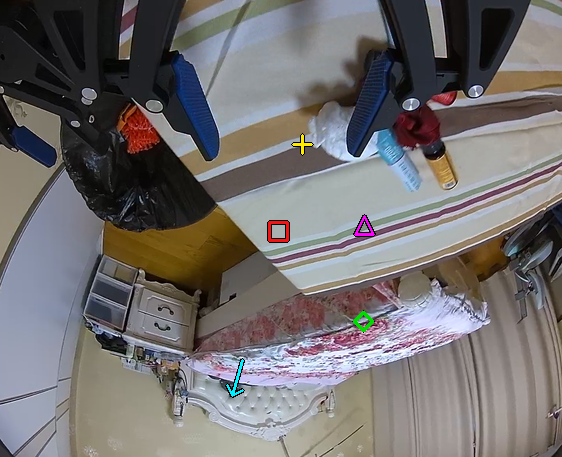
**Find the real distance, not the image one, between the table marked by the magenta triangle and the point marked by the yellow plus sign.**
about 132 mm

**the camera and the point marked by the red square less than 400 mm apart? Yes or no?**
yes

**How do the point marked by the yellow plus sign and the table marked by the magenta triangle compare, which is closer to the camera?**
the point marked by the yellow plus sign

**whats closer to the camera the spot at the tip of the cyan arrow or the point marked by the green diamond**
the point marked by the green diamond

